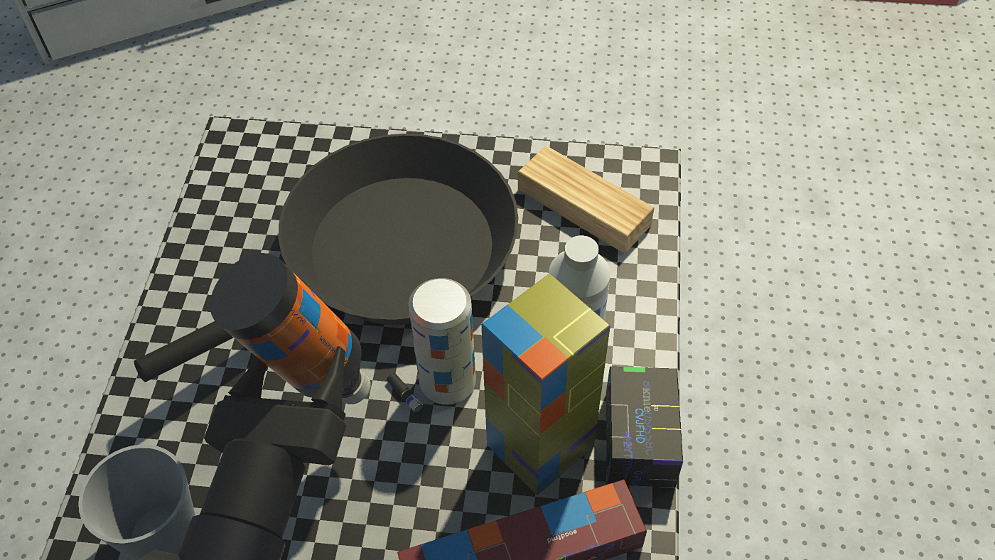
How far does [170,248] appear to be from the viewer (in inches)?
42.17

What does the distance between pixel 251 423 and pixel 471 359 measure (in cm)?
22.0

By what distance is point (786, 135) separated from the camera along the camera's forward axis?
6.694ft

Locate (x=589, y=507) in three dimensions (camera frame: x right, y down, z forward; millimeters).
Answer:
(77, 190, 857)

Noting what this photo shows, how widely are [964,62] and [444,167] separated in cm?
151.3

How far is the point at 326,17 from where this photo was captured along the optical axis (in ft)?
7.445

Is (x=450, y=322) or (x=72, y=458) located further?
(x=72, y=458)

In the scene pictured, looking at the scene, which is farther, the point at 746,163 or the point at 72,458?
the point at 746,163

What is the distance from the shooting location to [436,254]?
1.057 meters

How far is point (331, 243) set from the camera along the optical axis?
3.501 ft

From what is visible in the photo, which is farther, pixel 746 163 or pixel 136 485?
pixel 746 163

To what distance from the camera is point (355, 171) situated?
1.103 meters

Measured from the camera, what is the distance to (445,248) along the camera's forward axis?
106.1cm

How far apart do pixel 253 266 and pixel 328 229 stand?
0.319 m

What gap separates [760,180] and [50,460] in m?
1.346

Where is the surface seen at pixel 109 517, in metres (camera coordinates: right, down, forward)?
(-0.320, 0.196, 0.849)

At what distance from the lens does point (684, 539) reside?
1.551 m

